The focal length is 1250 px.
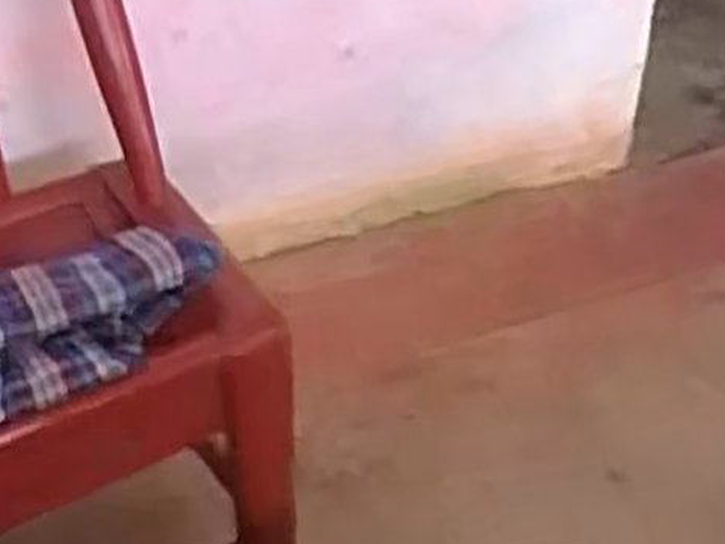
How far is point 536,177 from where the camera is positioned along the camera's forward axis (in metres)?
1.431

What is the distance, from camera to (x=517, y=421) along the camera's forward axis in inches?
45.19

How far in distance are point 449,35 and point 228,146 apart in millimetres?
260

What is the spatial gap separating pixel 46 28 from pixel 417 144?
18.85 inches

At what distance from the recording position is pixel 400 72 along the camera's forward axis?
1278 mm

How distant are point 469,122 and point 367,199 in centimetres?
13.8

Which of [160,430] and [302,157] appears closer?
[160,430]

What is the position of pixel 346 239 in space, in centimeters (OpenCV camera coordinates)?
(-1.8, -3.5, 136.1)

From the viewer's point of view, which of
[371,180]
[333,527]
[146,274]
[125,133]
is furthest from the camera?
[371,180]

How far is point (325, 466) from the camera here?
112.3 centimetres

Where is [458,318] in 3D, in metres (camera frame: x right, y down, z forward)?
(0.095, 0.046, 1.263)

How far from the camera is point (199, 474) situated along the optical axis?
1052 mm

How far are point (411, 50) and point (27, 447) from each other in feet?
2.139

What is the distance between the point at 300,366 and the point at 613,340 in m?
0.305

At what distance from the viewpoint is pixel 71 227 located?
36.25 inches

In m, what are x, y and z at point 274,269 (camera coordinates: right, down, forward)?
(-0.094, -0.003, 1.327)

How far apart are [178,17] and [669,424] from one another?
57.5 cm

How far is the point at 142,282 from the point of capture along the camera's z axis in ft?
2.698

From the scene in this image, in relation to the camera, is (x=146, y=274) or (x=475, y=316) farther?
(x=475, y=316)

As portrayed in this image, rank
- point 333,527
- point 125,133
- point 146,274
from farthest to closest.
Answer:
point 333,527 > point 125,133 > point 146,274

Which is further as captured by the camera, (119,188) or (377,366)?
(377,366)

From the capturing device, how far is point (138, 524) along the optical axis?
1055 mm

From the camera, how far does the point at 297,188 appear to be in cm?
130.0
